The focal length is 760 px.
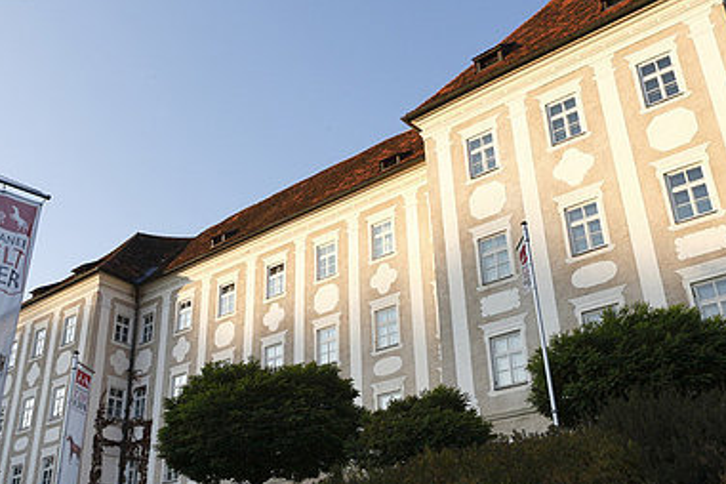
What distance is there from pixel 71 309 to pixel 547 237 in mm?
25094

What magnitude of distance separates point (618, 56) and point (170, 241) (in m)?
29.2

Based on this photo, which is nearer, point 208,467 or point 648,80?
point 208,467

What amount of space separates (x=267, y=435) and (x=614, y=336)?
874 centimetres

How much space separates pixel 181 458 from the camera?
1963cm

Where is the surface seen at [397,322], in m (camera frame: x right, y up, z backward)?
(1.20, -2.89, -27.35)

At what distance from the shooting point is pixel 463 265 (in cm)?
2442

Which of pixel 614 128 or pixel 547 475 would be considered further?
pixel 614 128

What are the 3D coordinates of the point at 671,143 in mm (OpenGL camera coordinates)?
(8518, 2720, -21635)

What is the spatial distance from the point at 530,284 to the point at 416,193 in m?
11.7

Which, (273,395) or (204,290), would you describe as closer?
(273,395)

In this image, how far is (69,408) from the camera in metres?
17.4

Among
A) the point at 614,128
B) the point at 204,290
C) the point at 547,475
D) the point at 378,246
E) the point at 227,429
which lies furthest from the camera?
the point at 204,290

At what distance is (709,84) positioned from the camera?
2155 cm

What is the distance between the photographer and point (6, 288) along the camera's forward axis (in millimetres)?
10545

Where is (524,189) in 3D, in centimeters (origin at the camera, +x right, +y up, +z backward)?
(499, 162, -2391)

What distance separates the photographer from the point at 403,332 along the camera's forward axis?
88.1 ft

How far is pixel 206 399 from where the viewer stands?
1956cm

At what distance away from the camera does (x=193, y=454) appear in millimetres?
19326

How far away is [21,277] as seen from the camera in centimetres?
1091

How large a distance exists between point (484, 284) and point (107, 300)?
20718mm

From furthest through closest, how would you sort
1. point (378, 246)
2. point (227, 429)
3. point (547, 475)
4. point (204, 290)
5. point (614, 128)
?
point (204, 290) → point (378, 246) → point (614, 128) → point (227, 429) → point (547, 475)

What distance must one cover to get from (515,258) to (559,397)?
7.88m
